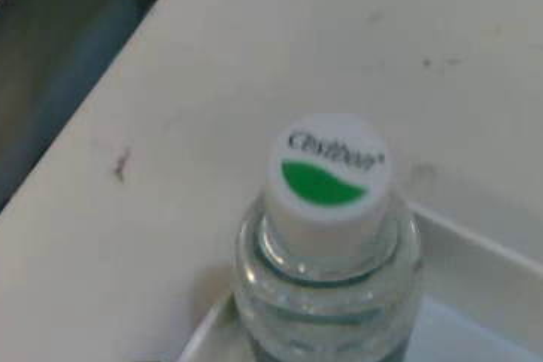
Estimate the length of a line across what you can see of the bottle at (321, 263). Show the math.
Physical span ≈ 5.3 cm
Edge pixels: (235, 261), (420, 267)
Span in the image = sqrt((420 - 235)^2 + (267 - 261)^2) = 185 px
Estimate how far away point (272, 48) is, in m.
0.47
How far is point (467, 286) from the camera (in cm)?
36.1
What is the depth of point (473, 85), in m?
0.44
